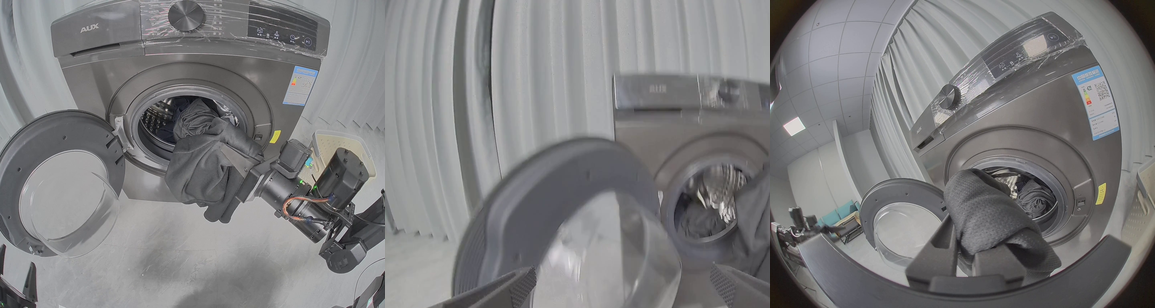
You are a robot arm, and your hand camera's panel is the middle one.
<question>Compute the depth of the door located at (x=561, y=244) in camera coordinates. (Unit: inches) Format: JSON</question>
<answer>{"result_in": 8.3}</answer>
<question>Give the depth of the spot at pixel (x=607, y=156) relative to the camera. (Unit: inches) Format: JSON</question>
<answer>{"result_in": 10.6}</answer>
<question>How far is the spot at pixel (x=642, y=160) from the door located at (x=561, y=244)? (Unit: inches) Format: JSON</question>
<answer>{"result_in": 12.4}</answer>
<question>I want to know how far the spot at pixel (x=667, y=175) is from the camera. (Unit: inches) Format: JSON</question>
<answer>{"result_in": 17.6}</answer>
